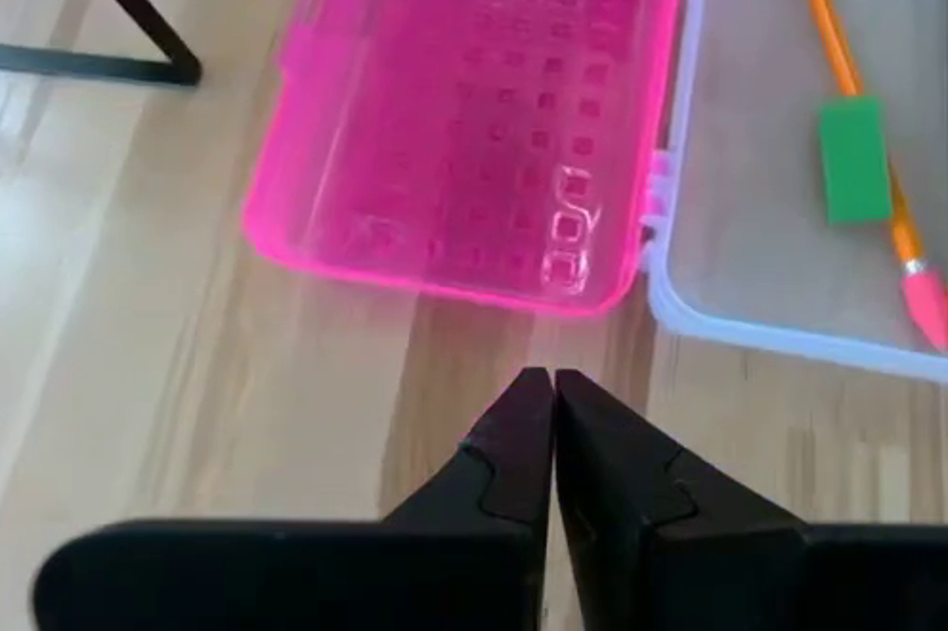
Dragging the green eraser to the left in the image: away from the centre or toward the centre?
A: away from the centre
B: toward the centre
=> B
Suppose a robot must pull the green eraser, not push it, so it ends up further off-centre in the image. Which side of the green eraser should the gripper hold, right or left?
A: left
B: right
=> B
